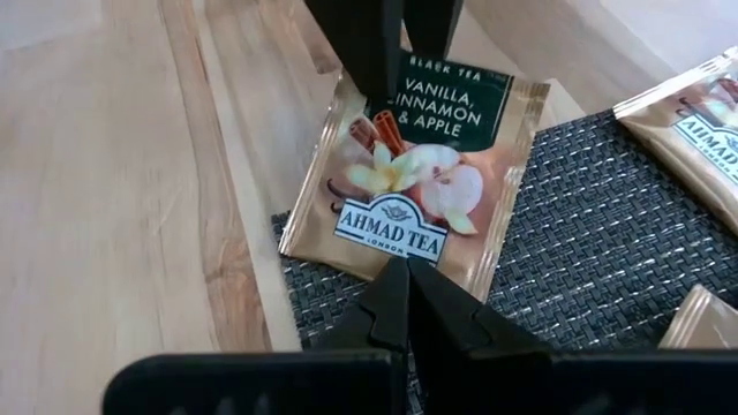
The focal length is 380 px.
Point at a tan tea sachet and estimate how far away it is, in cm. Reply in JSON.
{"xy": [408, 191], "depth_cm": 10.2}
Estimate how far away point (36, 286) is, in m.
0.102
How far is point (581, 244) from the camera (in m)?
0.102
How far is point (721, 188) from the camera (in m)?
0.105
